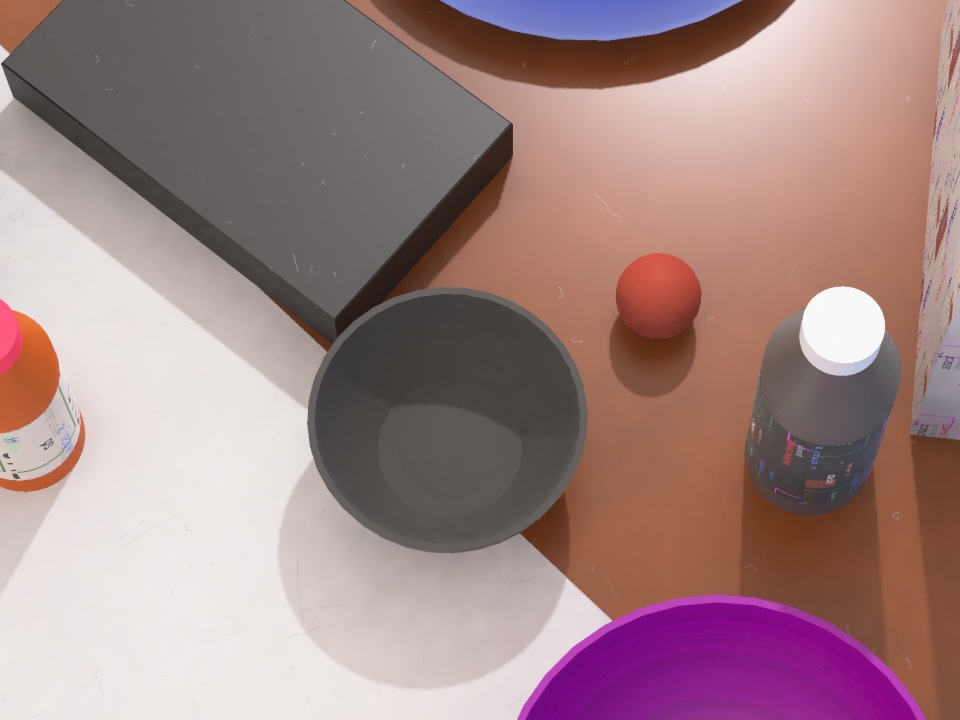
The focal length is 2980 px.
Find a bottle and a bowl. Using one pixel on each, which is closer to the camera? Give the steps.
Bottle: at (822, 403), depth ≈ 110.6 cm
Bowl: at (447, 419), depth ≈ 122.3 cm
Depths: 110.6 < 122.3
Closer: bottle
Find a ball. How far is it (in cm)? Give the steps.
Position in the image: (658, 295)
Edge pixels: (658, 253), (658, 338)
Size in the image = 338 - 253 = 85 px
True size ≈ 3.5 cm
Distance from the camera = focal length · true size / size in the image = 2980 · 3.5 / 85 = 122.7 cm
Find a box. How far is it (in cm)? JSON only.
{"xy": [270, 135], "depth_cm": 123.8}
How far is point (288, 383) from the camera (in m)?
1.235
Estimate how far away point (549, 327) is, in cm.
119.5
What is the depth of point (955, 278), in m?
1.104
